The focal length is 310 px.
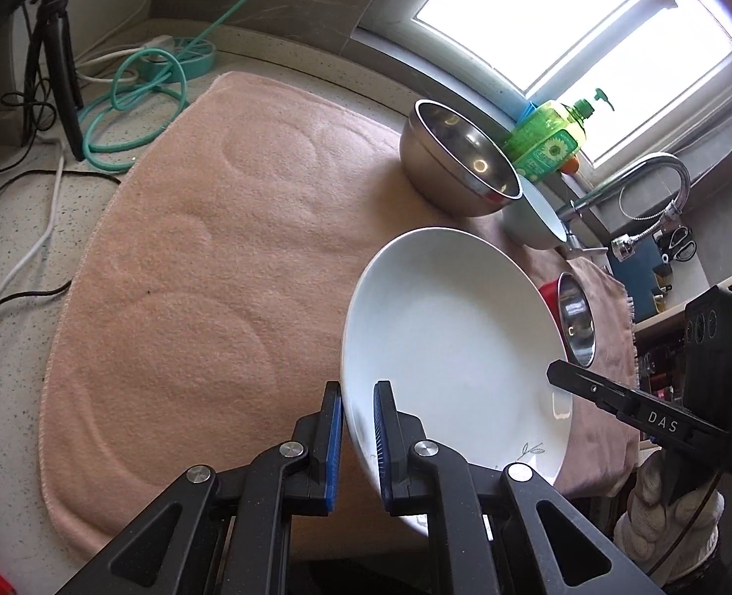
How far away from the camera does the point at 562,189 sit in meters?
0.543

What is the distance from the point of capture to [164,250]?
16.4 centimetres

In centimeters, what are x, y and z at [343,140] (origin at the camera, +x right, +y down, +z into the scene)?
(-2.2, -16.3, 28.6)

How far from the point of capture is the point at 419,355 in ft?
0.530

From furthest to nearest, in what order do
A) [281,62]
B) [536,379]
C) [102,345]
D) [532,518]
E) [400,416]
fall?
1. [281,62]
2. [536,379]
3. [102,345]
4. [400,416]
5. [532,518]

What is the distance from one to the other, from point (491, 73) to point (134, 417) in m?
0.716

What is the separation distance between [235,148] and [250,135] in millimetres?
24

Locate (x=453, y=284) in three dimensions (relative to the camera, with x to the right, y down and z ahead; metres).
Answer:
(0.054, -0.008, 0.184)

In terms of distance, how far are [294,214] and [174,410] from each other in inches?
6.24

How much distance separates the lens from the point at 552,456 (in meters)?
0.151

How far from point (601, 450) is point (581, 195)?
1.857 ft

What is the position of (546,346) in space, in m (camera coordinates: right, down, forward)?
(0.131, 0.034, 0.191)

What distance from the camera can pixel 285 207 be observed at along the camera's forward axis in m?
0.218

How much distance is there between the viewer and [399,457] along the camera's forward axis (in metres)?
0.072

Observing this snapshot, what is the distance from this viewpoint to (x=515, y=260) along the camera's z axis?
347mm

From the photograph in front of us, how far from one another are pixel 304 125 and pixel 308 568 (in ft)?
1.216

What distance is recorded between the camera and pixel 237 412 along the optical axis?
152mm

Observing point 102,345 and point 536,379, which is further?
point 536,379

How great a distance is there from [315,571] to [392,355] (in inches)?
5.97

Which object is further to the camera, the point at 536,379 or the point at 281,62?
the point at 281,62

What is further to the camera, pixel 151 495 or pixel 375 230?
pixel 375 230

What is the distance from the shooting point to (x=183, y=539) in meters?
0.039

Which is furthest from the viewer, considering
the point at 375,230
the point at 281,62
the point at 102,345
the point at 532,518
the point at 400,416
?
the point at 281,62
